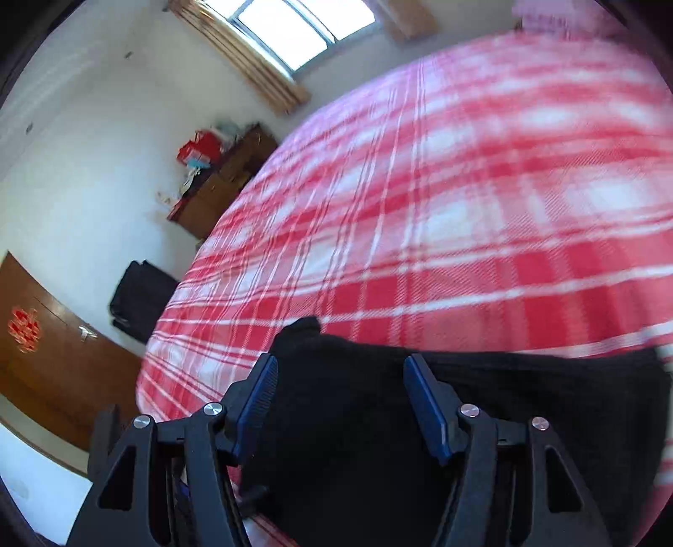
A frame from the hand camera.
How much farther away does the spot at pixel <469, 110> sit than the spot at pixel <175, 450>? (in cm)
Approx. 23.9 cm
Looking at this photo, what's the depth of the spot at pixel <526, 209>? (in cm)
Approx. 15.9 cm
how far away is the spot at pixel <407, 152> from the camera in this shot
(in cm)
Approx. 32.2 cm
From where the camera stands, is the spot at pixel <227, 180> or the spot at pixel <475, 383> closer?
The spot at pixel <475, 383>
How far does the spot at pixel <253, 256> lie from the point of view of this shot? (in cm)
Approx. 44.2 cm
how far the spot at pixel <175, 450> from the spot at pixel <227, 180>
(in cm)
Approx. 237.5 cm
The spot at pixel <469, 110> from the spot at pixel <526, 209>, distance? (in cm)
Approx. 26.1 cm
